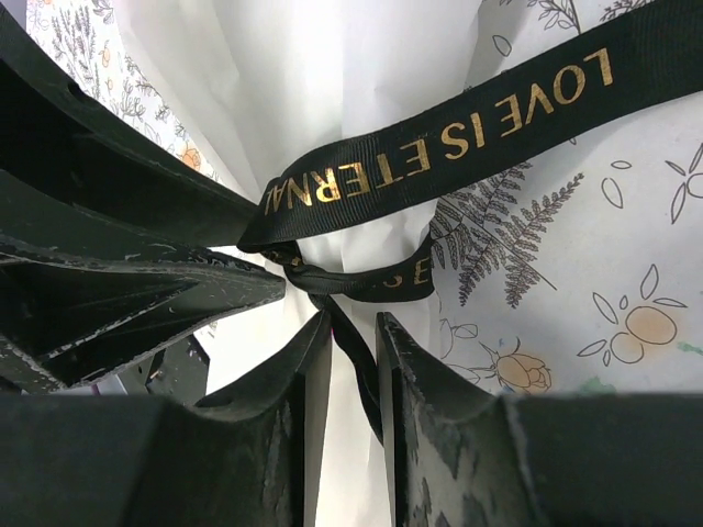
Point 335,315: more than 30 cm from the lens or not? Answer yes or no.
Answer:
no
Looking at this photo, would you say point 623,260 is nearer to the camera than point 31,238? Answer yes or no.
Answer:
no
how about point 523,34, is it farther than 7 cm from the camera
Answer yes or no.
Answer:
yes
How far off is point 626,113 from whoever took this picture? Report lengths in cm.
Answer:
12.1
I want to know how far point 623,260 is from point 335,315. Report lengths in cm.
Answer:
9.2
